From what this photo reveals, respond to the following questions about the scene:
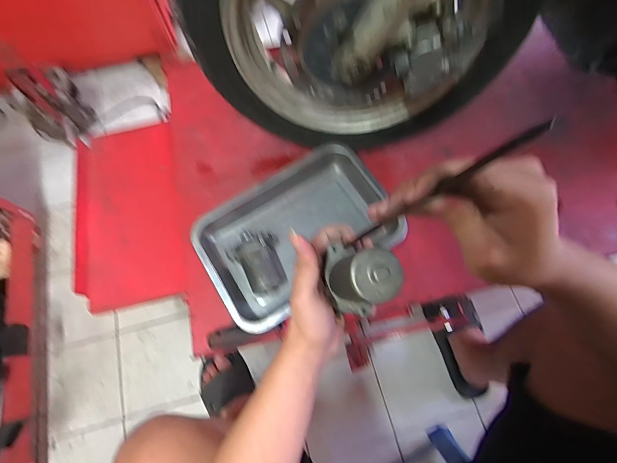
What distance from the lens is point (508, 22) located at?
42.1cm

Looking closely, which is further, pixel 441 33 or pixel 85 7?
pixel 85 7

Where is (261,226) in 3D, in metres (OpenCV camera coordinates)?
(-0.082, -0.009, 0.594)

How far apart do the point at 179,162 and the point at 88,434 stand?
2.150 ft

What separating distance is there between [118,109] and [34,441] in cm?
91.5

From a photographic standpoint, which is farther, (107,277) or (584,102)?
(584,102)

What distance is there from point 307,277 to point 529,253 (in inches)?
6.56

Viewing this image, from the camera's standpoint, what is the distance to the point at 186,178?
0.628 metres

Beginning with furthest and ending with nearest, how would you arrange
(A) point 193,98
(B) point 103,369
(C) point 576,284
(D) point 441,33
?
(B) point 103,369 → (A) point 193,98 → (D) point 441,33 → (C) point 576,284

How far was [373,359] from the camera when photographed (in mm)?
805

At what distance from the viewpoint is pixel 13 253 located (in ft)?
2.716

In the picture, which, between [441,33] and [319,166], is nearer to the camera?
[441,33]

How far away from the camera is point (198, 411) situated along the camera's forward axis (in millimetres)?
779

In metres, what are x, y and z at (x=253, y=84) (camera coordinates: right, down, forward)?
(-0.081, -0.216, 0.499)

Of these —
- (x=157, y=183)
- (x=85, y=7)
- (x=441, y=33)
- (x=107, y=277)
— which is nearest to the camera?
(x=441, y=33)

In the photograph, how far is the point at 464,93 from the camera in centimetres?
52.6

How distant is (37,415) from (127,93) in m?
0.900

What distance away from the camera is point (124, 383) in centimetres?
81.2

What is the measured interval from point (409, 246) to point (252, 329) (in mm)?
270

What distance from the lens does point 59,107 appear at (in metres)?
0.891

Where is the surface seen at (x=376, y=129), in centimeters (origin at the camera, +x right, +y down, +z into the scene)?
(11.2, -16.8, 55.7)

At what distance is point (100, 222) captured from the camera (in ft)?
1.909

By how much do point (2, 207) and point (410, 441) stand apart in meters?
1.092
